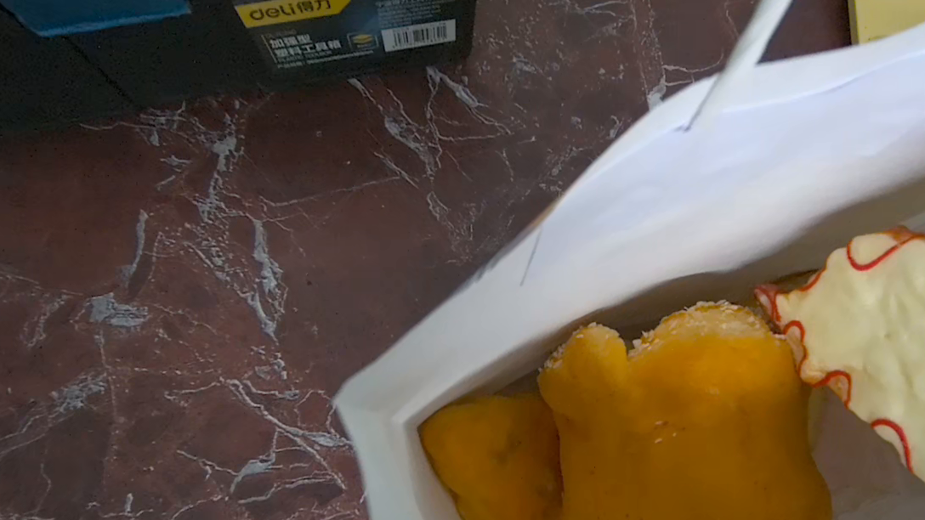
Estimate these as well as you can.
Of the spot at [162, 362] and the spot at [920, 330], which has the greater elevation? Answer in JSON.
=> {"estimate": "spot at [920, 330]"}
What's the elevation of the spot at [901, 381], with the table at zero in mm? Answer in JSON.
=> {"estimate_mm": 219}
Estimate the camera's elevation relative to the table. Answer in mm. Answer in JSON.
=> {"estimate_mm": 344}
